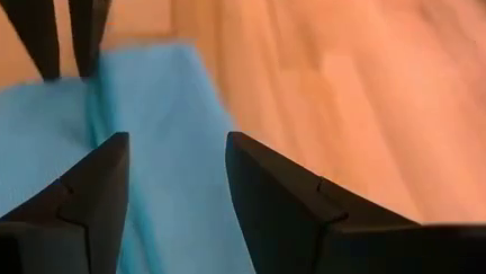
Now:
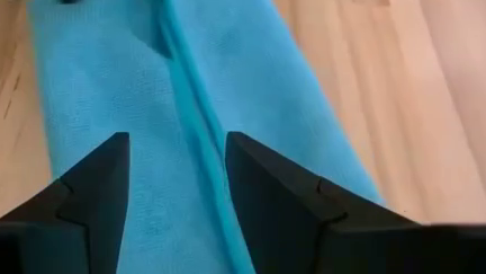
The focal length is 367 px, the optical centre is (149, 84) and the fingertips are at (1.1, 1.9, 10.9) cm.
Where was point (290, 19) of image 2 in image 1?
[220, 91]
